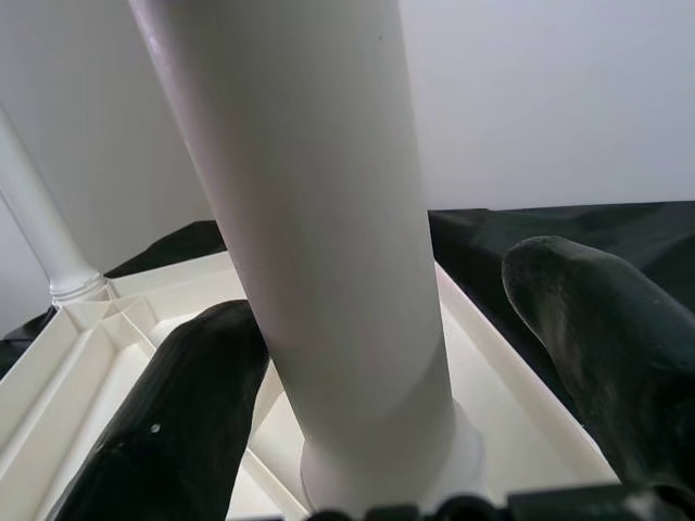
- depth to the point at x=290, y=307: 2.9 inches
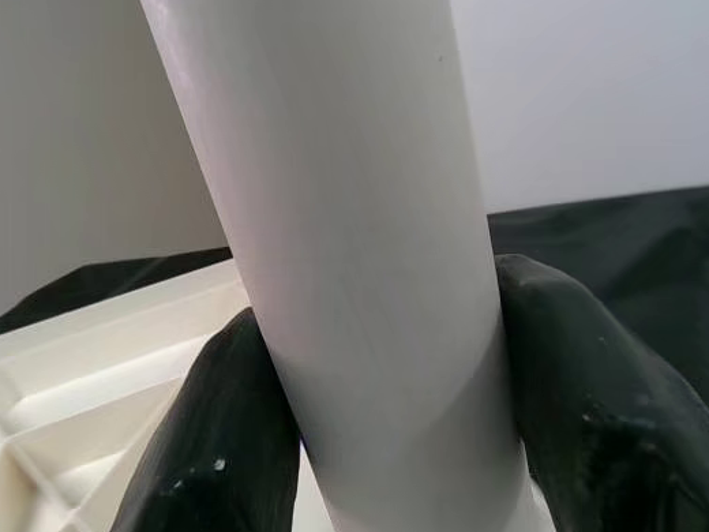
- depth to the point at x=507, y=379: 3.1 inches
